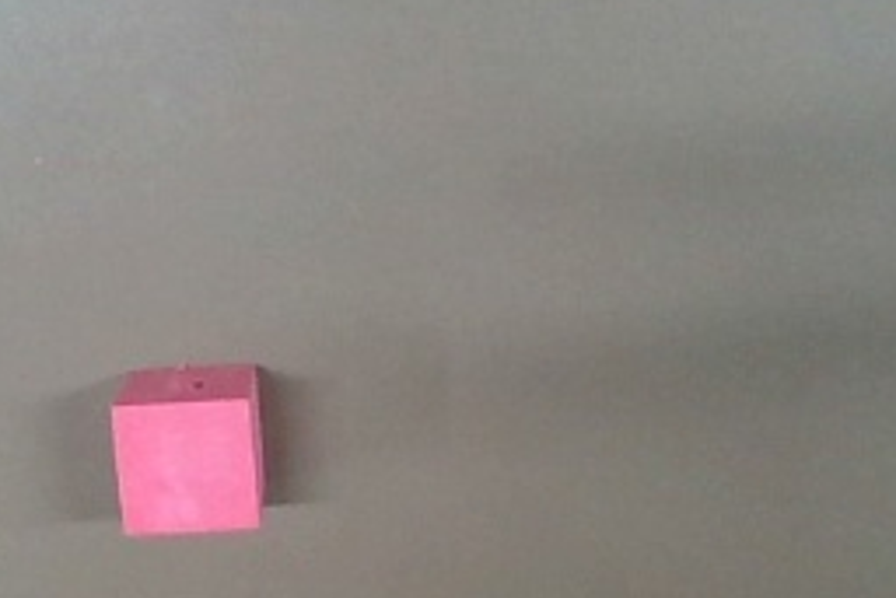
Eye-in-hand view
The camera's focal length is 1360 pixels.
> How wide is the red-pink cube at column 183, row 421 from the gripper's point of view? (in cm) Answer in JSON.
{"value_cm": 6.2}
